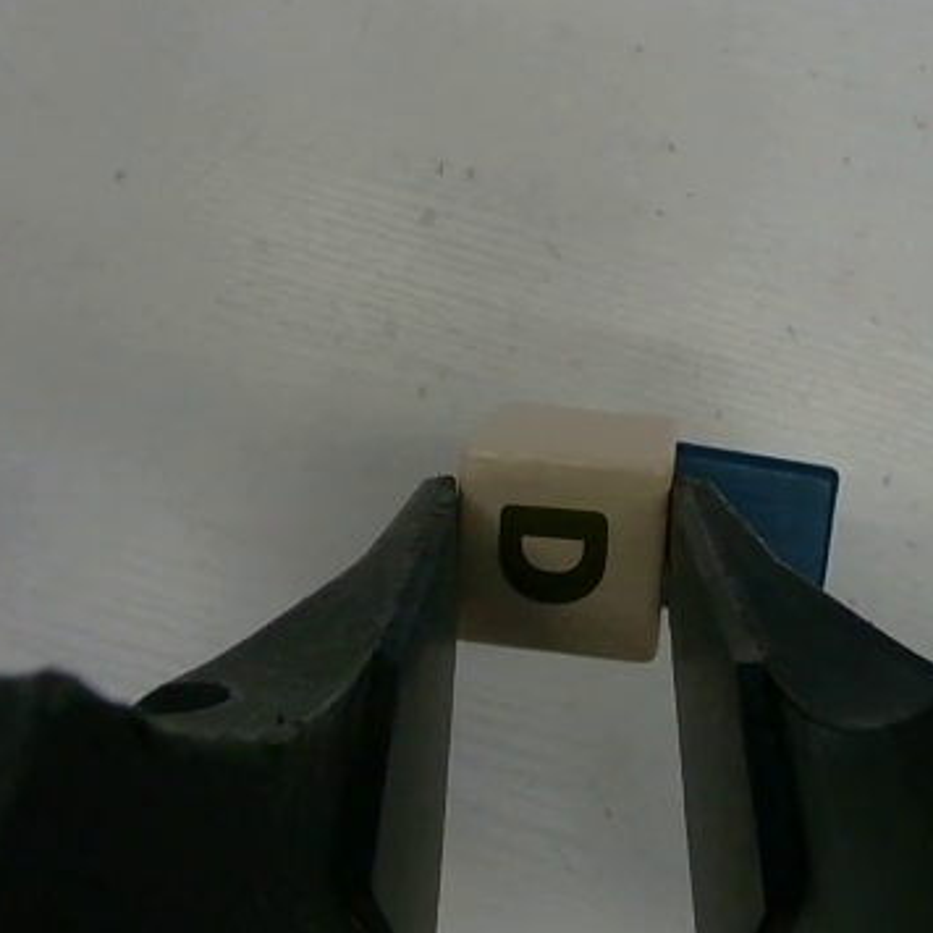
Input: As pictured, are the gripper fingers to the left or the right of the blue block at (784, 496)?
Output: Left
Input: The blue block at (784, 496) stays put; if you carried the tan wooden block at (564, 488) there, would you move it right or left across the image?
Output: Right
